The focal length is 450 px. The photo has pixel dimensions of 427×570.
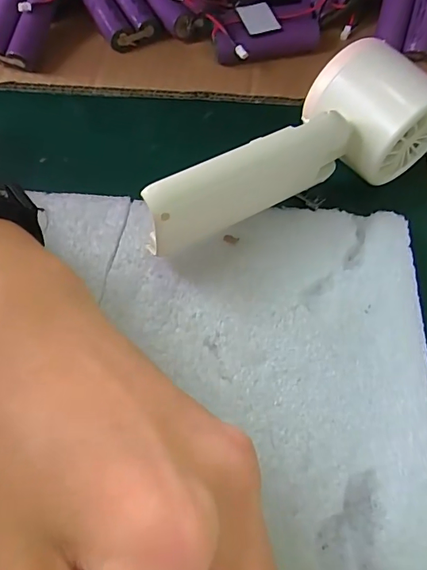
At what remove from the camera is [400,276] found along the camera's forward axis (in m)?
0.212

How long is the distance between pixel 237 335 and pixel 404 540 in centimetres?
9.5

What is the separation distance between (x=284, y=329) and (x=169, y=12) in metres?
0.224

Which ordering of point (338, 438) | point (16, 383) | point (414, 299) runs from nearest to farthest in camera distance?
point (16, 383) < point (338, 438) < point (414, 299)

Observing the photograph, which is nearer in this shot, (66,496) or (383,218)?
(66,496)

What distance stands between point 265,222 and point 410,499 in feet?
0.434

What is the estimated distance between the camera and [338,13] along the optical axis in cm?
29.8

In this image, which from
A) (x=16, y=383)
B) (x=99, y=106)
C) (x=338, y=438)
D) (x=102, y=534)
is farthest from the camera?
(x=99, y=106)

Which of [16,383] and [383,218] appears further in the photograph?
[383,218]

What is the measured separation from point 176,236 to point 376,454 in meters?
0.117

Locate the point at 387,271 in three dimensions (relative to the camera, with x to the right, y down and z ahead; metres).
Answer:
(0.081, -0.007, 0.214)

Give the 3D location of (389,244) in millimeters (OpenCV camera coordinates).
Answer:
(85, -20, 221)

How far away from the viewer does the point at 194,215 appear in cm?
19.0

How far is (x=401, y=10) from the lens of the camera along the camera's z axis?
276mm

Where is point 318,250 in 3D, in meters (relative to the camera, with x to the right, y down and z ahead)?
(0.051, -0.017, 0.219)

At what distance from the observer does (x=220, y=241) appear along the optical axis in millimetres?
224

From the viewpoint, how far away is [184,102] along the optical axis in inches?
11.30

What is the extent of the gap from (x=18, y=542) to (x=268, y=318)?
126 millimetres

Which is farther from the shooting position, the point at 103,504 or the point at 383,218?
the point at 383,218

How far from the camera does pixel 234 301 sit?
208mm

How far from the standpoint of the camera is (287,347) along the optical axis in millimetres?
197

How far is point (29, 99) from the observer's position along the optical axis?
0.295m

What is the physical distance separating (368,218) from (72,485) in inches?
7.29
